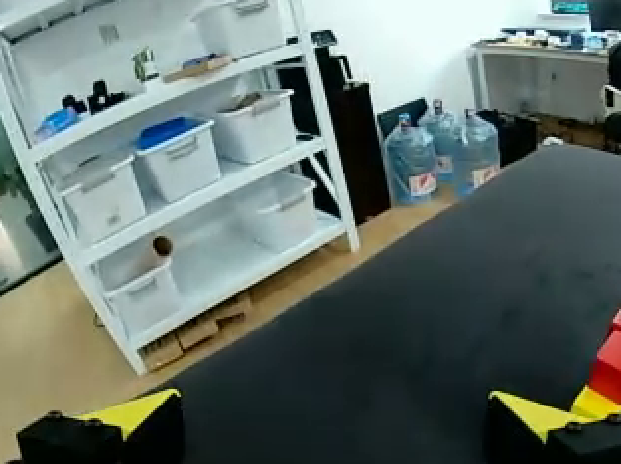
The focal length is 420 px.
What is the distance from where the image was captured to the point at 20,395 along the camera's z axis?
1516 millimetres

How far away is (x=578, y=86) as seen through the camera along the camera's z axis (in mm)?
2594

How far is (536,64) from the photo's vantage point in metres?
2.84

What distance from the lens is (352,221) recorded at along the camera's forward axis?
75.05 inches

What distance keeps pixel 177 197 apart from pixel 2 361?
1.51 meters

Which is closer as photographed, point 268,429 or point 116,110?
point 268,429

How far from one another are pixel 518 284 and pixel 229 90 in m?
1.71

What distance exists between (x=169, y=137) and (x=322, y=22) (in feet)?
3.85

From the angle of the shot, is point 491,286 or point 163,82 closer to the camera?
point 491,286

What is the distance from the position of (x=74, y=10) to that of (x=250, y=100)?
0.86 meters

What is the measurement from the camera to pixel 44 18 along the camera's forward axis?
1.21 m

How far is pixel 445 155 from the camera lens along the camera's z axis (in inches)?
81.53

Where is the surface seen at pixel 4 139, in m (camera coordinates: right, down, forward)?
(-2.060, -0.632, 2.211)

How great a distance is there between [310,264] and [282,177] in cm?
42.0

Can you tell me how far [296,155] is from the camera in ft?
5.41

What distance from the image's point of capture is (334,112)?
6.042 feet

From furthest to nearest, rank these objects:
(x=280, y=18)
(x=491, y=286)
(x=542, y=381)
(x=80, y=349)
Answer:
(x=80, y=349) > (x=280, y=18) > (x=491, y=286) > (x=542, y=381)

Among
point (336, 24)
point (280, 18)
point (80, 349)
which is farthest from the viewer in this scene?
point (336, 24)

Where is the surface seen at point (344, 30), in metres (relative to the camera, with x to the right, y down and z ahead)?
(0.176, -1.120, 2.126)

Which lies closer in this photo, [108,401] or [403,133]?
[108,401]

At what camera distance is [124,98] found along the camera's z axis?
142.9 cm

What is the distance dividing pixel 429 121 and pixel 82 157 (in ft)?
5.63

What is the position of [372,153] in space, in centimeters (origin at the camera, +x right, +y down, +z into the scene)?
(30.0, -38.7, 201.7)
